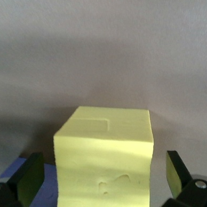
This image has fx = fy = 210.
<question>How much distance separates the camera from the yellow block @ (104, 164) (m)?</question>
<answer>The camera is 0.124 m from the yellow block @ (104, 164).</answer>
